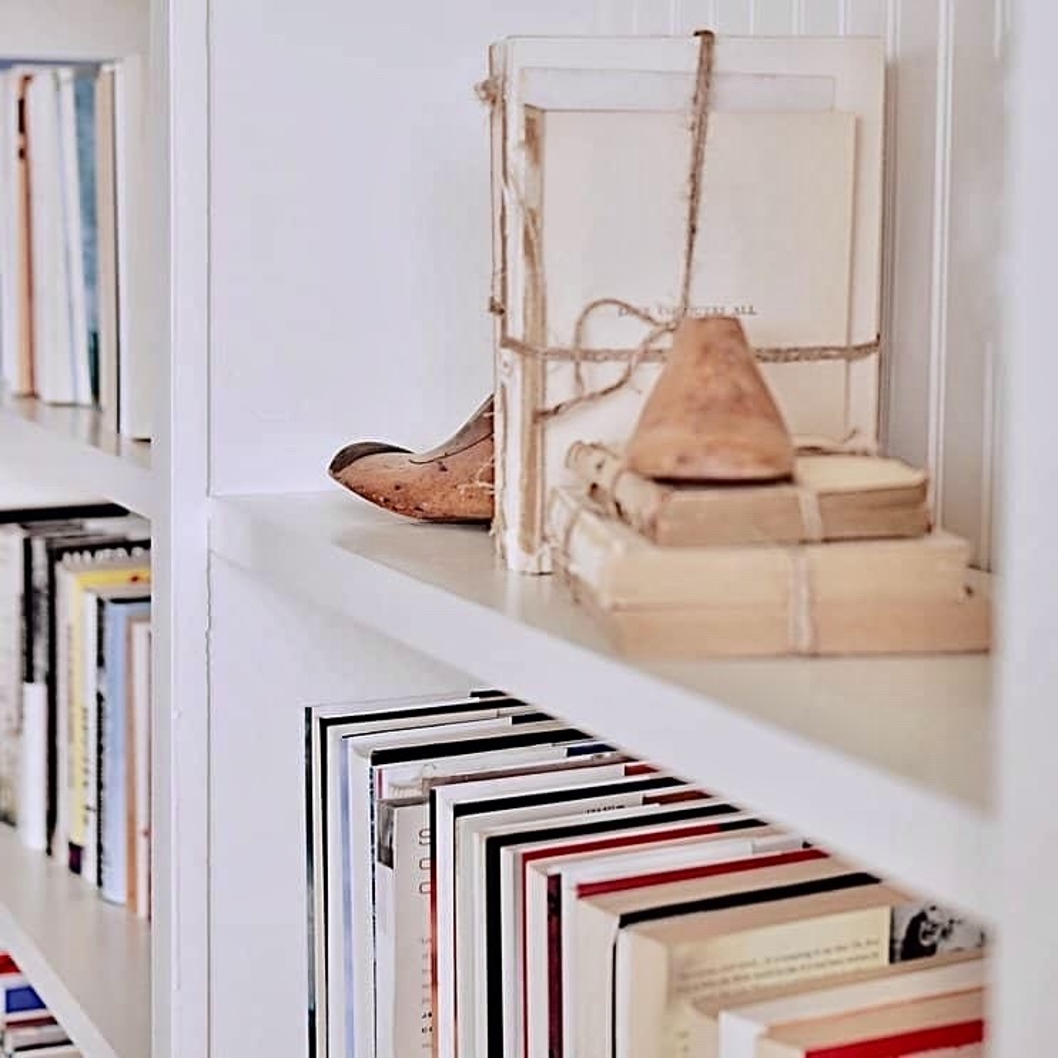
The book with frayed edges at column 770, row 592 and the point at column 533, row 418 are 0.7 ft apart.
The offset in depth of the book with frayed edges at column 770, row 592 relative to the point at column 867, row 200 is -0.7 ft.
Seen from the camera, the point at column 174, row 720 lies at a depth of 5.2 ft.
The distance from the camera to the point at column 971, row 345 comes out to 4.6 ft.
